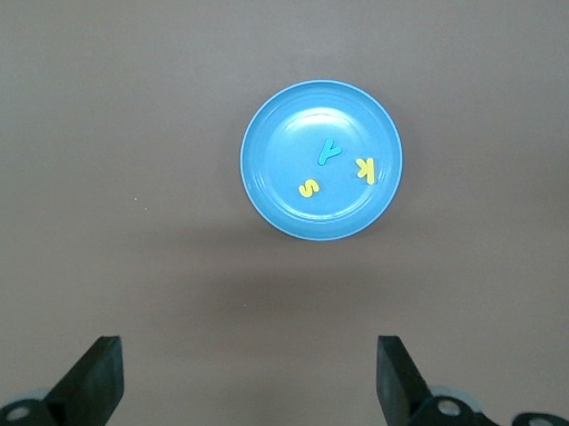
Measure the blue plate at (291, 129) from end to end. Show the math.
Physical span: about 19.7 cm
Edge pixels: (241, 160), (402, 160)
Apparent span = 402 - 241 = 161 px
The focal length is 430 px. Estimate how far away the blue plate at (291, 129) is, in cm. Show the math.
Depth = focal length * physical span / apparent span = 430 * 19.7 / 161 = 52.6 cm
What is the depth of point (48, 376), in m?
0.601
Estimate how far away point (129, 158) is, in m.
0.560
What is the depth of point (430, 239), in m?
0.561
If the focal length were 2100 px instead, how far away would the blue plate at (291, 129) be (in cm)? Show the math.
Depth = focal length * physical span / apparent span = 2100 * 19.7 / 161 = 257.0 cm
